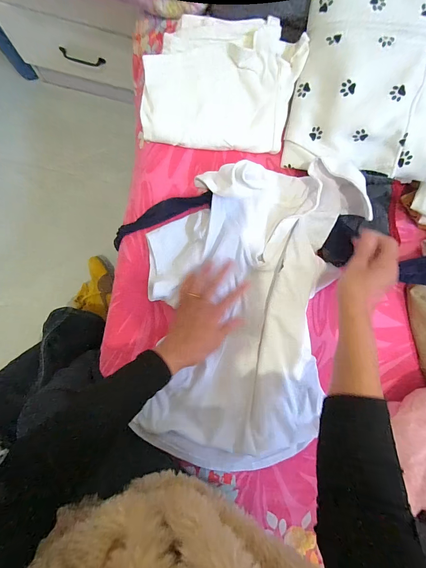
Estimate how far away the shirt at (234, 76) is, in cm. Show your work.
Endpoints: (142, 57), (307, 57)
True size ≈ 27.0 cm
Size in pixels = 307 - 142 = 165 px
Focal length ≈ 280 px
Depth = focal length * true size / size in pixels = 280 * 27.0 / 165 = 45.8 cm
